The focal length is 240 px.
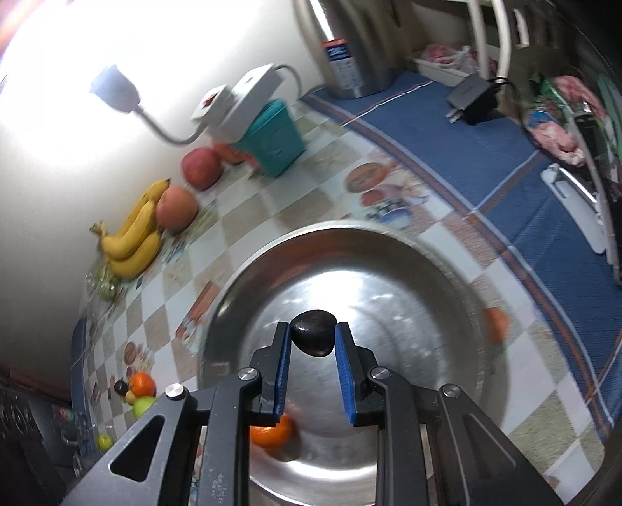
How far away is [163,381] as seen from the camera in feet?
0.81

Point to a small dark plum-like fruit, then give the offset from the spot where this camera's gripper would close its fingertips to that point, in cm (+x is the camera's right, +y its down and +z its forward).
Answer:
[314, 337], offset (0.1, -0.2, -1.2)

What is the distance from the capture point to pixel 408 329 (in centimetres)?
16.7

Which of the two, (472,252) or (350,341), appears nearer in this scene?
(350,341)

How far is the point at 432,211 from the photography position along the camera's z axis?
196 mm

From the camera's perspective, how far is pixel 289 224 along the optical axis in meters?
0.26

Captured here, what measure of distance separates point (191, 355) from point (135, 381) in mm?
105

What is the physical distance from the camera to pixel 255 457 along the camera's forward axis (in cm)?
15.2

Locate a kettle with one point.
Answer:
[358, 43]

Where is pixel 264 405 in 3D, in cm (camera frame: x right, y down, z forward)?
(-1.5, 4.4, 6.7)

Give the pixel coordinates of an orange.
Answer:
(272, 430)

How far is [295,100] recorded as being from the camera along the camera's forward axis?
39.8cm

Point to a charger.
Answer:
[472,97]

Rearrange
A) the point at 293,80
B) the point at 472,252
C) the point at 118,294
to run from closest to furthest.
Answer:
the point at 472,252 → the point at 293,80 → the point at 118,294

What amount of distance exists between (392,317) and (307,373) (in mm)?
83

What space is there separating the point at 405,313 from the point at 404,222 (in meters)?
0.08

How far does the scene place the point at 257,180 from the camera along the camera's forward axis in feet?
1.06

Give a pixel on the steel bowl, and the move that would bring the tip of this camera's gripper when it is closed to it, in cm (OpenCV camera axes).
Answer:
(447, 296), offset (9.5, -1.7, 1.6)

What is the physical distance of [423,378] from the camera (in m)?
0.15

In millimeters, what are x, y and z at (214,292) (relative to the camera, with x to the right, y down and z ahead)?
(-112, 29, 265)

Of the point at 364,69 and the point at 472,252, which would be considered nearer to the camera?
the point at 472,252

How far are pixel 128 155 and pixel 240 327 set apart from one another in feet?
1.35
